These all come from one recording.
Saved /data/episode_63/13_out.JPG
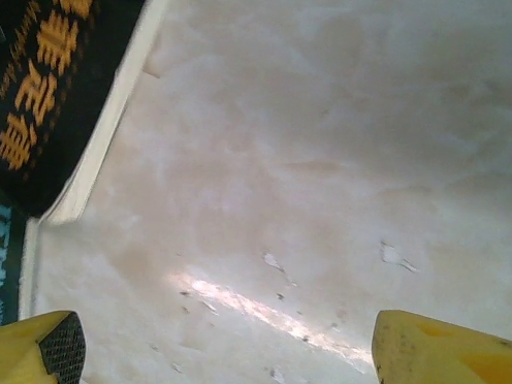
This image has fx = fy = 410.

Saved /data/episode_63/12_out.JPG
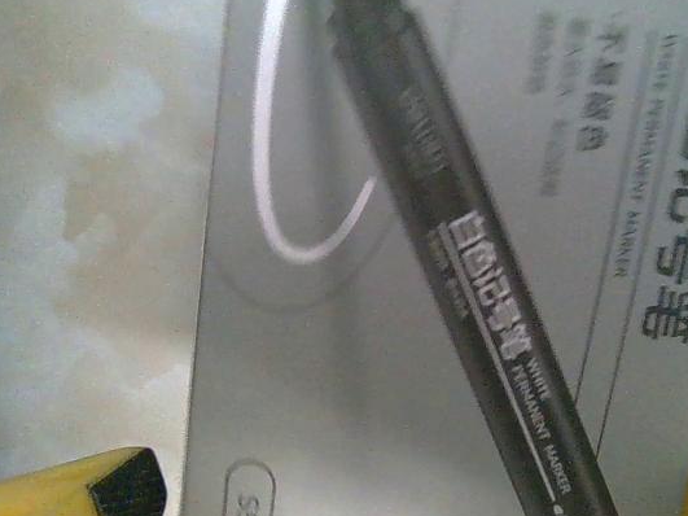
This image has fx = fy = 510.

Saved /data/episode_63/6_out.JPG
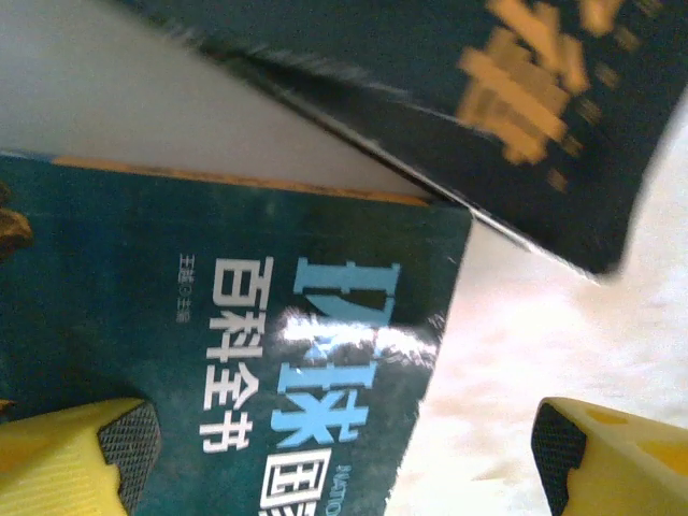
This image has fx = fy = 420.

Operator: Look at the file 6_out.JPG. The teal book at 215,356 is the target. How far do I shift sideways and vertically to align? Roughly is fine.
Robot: left: 1 inch, then up: 1 inch
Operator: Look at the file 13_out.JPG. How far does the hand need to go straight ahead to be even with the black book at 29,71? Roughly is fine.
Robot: 6 inches
